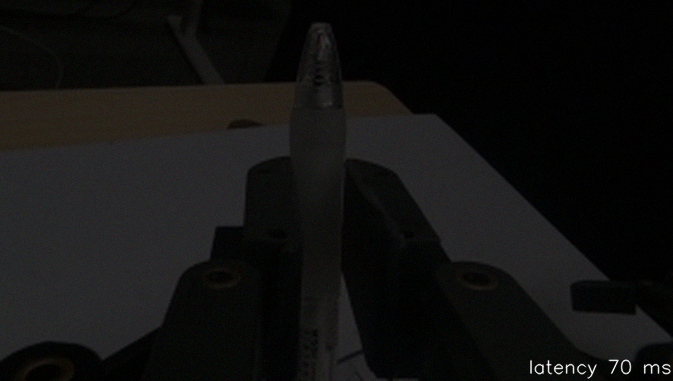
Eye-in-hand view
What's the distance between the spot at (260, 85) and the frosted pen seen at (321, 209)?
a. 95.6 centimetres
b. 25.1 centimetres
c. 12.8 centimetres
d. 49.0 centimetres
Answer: d
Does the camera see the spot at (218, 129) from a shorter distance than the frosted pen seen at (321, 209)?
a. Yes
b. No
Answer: b
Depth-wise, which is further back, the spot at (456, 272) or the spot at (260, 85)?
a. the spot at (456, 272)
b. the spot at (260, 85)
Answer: b
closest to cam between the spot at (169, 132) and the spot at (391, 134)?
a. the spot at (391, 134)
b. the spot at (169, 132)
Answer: b
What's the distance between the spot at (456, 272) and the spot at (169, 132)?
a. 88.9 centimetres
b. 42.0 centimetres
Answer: b
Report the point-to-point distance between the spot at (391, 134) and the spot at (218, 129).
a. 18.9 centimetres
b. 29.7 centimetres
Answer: a
